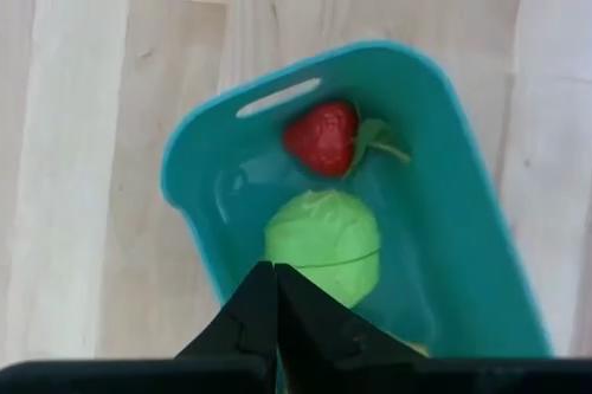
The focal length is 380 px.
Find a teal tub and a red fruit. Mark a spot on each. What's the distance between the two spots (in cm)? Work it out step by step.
Teal tub: pixel (448, 301), depth ≈ 17.1 cm
Red fruit: pixel (319, 136), depth ≈ 15.8 cm
Gap in the image plane ≈ 9.4 cm
Depth gap = 17.1 - 15.8 = 1.3 cm
Total distance = √(gap in the image plane² + depth gap²) = √(9.4² + 1.3²) = 9.5 cm
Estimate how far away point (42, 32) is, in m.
0.186
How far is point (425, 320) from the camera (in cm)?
18.1
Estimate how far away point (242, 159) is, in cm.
17.7
